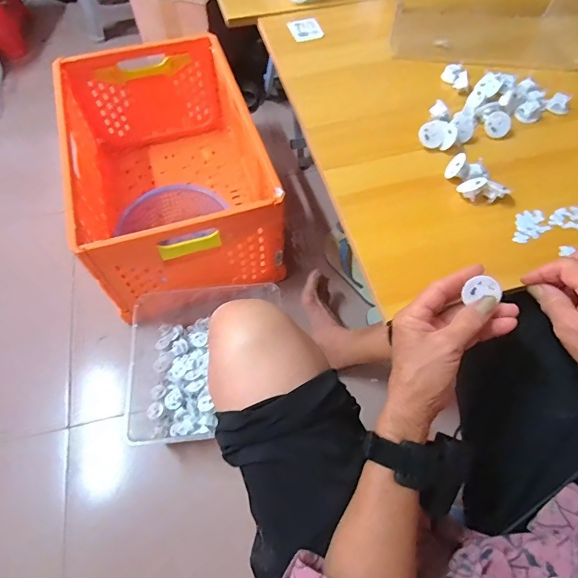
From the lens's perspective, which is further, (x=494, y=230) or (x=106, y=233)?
(x=106, y=233)

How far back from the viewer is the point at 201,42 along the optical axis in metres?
1.050

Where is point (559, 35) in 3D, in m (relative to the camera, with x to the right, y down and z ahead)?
(0.441, -0.413, 0.656)

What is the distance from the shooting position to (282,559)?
13.88 inches

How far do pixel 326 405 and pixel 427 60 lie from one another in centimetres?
58.3

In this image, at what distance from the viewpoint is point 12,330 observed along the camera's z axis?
64.27 inches

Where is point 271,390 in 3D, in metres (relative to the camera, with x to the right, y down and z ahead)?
(-0.016, 0.094, 0.373)

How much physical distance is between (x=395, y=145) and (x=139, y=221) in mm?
706

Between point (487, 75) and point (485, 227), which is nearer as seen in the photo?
point (485, 227)

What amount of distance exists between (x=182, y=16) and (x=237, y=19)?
54.1 centimetres

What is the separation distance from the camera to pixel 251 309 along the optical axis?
412 mm

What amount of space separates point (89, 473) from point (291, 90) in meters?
0.970

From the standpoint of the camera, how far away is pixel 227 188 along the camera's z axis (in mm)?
1168

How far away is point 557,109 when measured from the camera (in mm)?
573

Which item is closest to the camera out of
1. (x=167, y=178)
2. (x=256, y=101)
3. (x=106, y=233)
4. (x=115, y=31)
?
(x=106, y=233)

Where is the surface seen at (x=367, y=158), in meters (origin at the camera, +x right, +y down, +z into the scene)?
(0.105, -0.174, 0.534)

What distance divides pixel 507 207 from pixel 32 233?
1.758 metres

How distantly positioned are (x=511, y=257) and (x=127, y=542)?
1.049 meters

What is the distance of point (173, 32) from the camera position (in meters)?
1.167

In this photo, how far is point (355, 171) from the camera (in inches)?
20.37

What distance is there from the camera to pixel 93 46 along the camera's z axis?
153.5 centimetres

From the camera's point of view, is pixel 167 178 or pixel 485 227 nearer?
pixel 485 227

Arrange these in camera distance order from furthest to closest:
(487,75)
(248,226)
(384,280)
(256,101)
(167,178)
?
(256,101) → (167,178) → (248,226) → (487,75) → (384,280)
